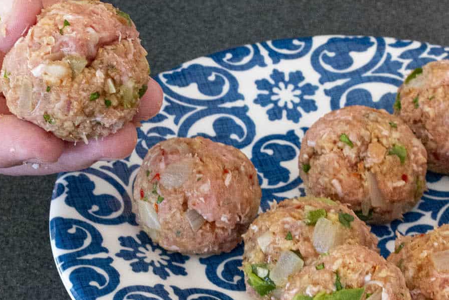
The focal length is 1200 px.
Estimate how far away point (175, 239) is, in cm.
43.0
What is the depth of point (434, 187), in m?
0.479
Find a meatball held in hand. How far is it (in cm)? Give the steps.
Location: (78, 70)
Endpoints: (8, 108), (138, 35)
Apparent span = √((138 − 8)² + (108 − 35)²) = 149 px
Real span ≈ 4.6 cm
Distance = focal length × real span / apparent span = 1200 × 4.6 / 149 = 37.0 cm
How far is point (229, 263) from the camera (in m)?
0.441
